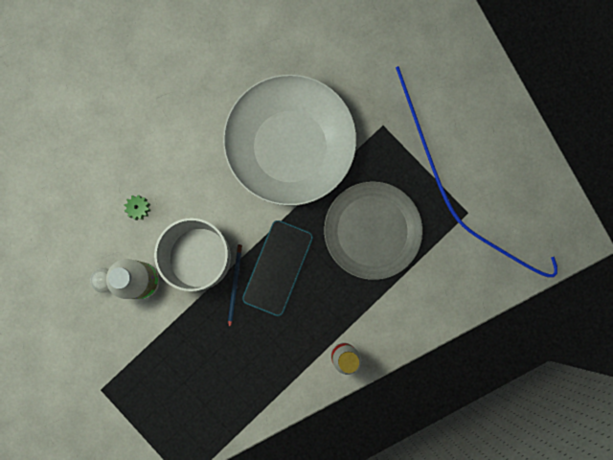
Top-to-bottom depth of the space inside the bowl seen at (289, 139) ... 2 inches
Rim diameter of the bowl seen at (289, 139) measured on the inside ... 8 inches
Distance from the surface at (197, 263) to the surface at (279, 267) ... 5 inches
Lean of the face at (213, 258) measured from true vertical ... 90 degrees
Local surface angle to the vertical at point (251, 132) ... 59 degrees
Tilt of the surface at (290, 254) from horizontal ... 0 degrees
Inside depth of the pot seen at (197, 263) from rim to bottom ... 4 inches
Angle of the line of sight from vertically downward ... 5 degrees
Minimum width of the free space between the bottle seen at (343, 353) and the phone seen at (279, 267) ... 4 inches
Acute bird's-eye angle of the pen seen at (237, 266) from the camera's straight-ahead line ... 3 degrees
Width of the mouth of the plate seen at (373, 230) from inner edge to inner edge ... 6 inches
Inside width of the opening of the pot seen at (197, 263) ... 4 inches
